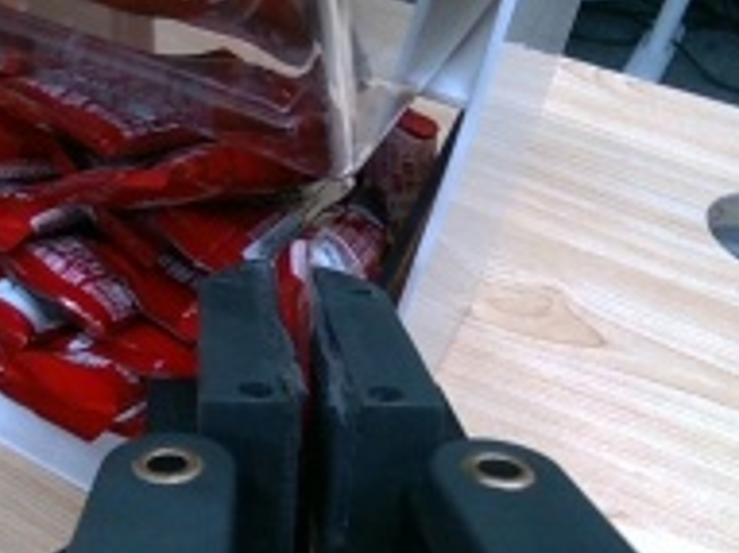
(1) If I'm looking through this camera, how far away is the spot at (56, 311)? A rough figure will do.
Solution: 14 centimeters
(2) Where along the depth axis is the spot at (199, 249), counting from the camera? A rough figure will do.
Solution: 14 centimeters
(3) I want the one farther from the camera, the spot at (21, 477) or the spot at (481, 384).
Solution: the spot at (481, 384)
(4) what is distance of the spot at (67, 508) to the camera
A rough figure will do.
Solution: 21 centimeters
